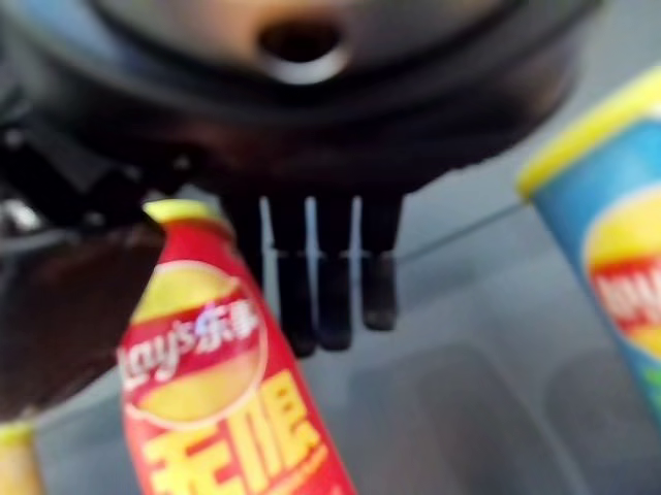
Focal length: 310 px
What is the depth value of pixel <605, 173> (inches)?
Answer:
Somewhere near 3.0 inches.
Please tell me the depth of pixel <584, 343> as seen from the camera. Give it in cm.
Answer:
About 18.0 centimetres from the camera.
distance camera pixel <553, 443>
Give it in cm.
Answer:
17.9 centimetres or so.
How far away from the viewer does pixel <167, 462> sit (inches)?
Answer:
Roughly 3.4 inches from the viewpoint.
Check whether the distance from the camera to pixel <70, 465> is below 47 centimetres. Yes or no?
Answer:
Yes.
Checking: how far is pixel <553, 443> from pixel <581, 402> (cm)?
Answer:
Somewhere around 2.9 centimetres.
